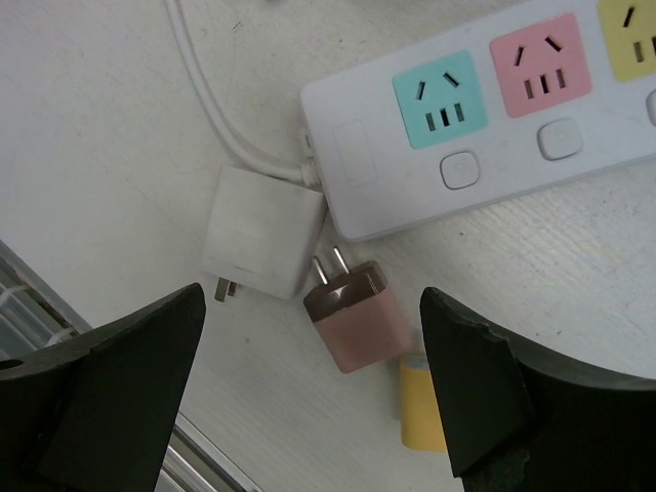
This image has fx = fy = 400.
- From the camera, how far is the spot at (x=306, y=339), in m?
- 0.232 metres
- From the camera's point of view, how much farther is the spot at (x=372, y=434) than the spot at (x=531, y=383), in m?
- 0.160 metres
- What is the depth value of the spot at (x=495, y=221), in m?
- 0.204 metres
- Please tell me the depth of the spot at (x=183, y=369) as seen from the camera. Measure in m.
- 0.131 metres
